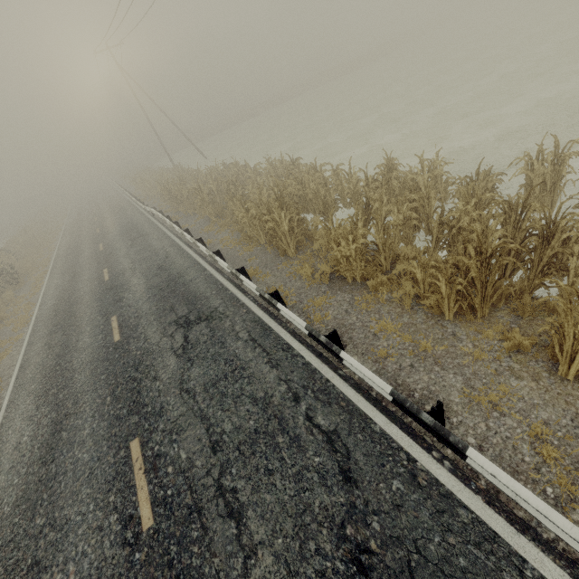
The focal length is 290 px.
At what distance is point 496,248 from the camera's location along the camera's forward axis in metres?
4.40

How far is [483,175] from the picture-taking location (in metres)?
7.20

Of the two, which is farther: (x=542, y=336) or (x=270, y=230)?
(x=270, y=230)

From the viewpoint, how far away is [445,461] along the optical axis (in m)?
3.81

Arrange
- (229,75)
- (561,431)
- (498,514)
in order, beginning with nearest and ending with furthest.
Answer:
(498,514)
(561,431)
(229,75)

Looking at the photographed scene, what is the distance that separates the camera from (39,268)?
21594 mm

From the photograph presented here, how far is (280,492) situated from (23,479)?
585cm

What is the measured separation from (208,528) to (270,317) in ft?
13.8

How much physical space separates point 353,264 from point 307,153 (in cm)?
1751

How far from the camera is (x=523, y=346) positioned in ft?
15.0

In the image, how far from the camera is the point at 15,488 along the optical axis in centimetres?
593

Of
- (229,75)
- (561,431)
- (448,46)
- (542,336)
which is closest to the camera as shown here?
(561,431)

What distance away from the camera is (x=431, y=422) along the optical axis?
3.40 metres

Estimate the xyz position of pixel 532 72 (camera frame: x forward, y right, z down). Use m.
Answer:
(17.28, 14.50, -12.93)

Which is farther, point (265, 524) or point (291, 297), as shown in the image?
point (291, 297)

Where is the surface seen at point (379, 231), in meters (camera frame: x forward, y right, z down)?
(6.60, 2.05, -1.33)

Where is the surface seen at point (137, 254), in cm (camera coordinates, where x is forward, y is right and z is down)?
(1472, -775, -177)

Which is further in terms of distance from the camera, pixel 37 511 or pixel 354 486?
pixel 37 511

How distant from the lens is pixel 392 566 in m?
3.17
